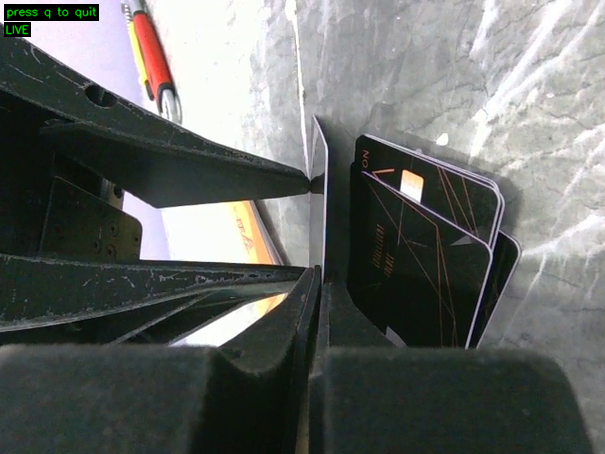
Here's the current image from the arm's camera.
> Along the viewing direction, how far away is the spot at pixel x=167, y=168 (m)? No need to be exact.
About 0.16 metres
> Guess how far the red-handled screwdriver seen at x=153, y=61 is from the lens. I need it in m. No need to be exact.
About 0.40 metres
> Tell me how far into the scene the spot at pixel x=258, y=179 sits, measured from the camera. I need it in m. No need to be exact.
About 0.16 metres
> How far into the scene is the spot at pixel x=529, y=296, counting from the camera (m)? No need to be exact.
About 0.09 metres
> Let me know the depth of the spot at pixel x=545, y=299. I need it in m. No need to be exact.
About 0.09 metres
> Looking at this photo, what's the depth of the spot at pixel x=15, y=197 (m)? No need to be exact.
About 0.14 metres
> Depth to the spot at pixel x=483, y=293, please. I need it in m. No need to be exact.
About 0.09 metres
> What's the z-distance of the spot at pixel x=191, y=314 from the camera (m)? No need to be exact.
About 0.17 metres
